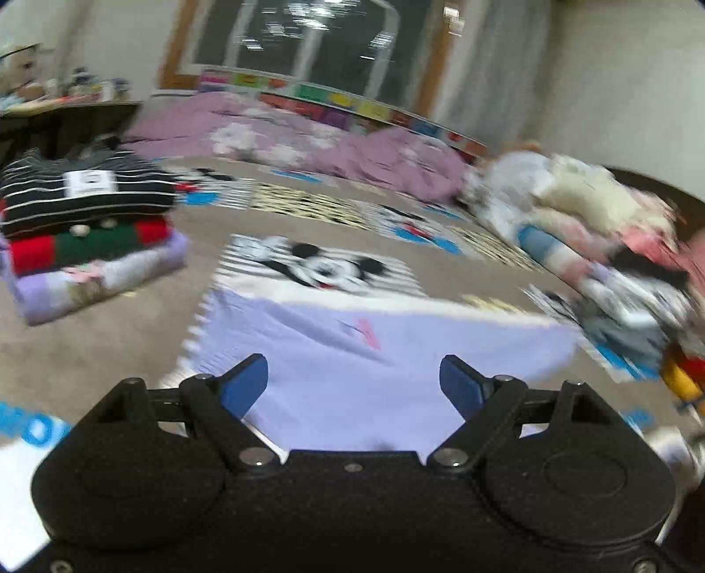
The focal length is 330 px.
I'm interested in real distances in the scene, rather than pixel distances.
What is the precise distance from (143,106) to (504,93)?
2.041m

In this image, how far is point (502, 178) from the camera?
123.4 cm

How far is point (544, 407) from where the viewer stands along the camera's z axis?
0.085 meters

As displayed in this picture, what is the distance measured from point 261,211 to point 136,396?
24.49 inches

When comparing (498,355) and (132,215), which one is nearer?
(132,215)

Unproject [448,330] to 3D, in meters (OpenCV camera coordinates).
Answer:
(0.118, 0.058, 0.399)

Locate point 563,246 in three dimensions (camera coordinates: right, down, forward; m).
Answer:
(0.664, -0.119, 0.887)

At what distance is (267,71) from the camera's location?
1.375m

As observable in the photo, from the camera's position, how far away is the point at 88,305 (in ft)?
0.790

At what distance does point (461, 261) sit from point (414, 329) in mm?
383

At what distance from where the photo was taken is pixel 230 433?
64 millimetres

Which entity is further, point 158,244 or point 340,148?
point 340,148

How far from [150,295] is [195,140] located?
3.623ft

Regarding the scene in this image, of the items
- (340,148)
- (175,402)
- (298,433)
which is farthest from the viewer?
(340,148)

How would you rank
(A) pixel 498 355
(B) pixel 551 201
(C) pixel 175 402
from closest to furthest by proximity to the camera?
1. (C) pixel 175 402
2. (A) pixel 498 355
3. (B) pixel 551 201

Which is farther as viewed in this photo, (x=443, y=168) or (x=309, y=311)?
(x=443, y=168)

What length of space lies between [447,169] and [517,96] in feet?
2.720

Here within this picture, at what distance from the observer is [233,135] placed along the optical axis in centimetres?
117.6

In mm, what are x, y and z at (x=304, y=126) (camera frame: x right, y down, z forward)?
(-238, -751, 1425)

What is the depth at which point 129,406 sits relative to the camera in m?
0.067

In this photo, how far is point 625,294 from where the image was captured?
50.7cm

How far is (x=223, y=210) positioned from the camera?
0.595 meters

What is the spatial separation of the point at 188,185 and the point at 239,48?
3.688 ft
